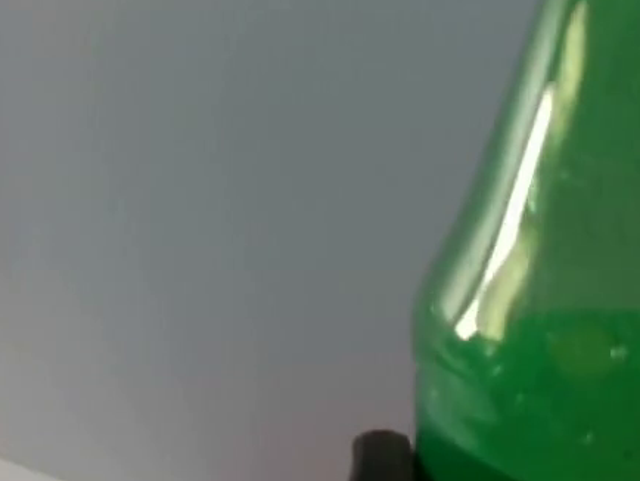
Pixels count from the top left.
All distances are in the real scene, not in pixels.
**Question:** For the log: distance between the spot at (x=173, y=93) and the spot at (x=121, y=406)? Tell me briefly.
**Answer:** They're about 134 millimetres apart.

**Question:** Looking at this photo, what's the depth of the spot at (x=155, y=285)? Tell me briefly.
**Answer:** About 346 millimetres.

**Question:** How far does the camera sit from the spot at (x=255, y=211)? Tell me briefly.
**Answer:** Somewhere near 313 millimetres.

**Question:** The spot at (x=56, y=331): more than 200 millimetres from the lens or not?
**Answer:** Yes

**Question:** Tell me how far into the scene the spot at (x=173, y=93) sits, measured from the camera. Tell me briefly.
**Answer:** Approximately 322 millimetres.

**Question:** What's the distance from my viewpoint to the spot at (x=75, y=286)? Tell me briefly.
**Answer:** Somewhere near 370 millimetres.

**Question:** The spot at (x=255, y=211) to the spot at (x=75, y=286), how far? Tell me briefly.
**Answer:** 101 millimetres or so.

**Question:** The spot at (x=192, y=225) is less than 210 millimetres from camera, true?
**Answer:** No

